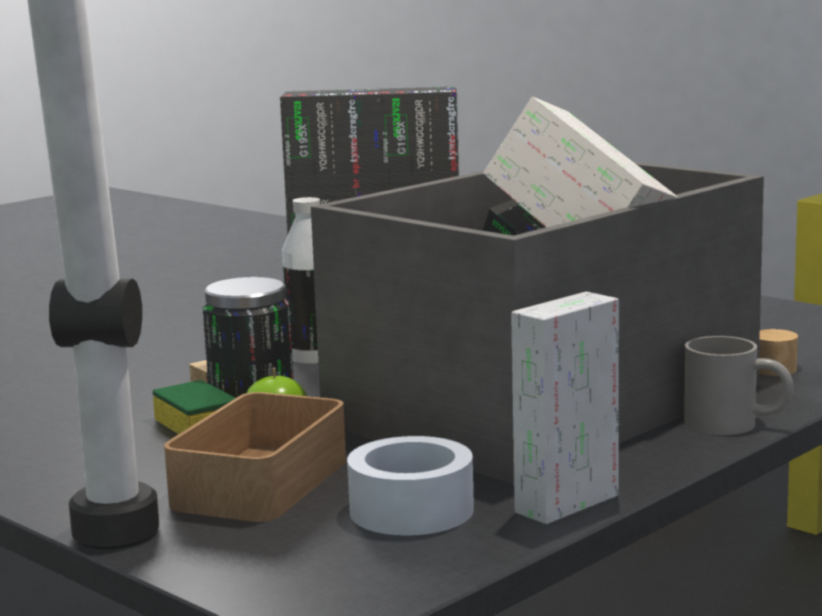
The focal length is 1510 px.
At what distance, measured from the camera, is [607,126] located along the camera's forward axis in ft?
15.245

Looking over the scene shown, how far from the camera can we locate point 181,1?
147.77 inches

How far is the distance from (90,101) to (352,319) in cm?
39.4

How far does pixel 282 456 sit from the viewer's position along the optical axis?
1.270m

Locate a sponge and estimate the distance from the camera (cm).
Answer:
(187, 403), 147.4 cm

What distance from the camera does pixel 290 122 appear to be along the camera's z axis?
5.681 feet

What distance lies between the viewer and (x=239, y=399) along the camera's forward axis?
1408 millimetres

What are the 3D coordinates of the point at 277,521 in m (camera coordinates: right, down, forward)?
(-0.112, 0.179, 1.262)

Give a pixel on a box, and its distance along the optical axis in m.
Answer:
(565, 405), 1.227 m

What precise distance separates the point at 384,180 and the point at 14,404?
19.08 inches

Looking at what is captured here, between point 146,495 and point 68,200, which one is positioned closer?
point 68,200

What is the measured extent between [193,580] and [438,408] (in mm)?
315

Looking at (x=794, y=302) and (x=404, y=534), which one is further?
(x=794, y=302)

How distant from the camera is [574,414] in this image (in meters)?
1.236

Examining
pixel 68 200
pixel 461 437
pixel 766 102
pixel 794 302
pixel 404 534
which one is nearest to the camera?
pixel 68 200

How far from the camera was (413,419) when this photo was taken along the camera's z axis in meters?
1.404

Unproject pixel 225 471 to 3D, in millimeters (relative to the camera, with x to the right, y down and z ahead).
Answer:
(-155, 136, 1262)

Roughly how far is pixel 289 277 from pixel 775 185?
3729 millimetres

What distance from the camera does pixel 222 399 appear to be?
148.2 centimetres
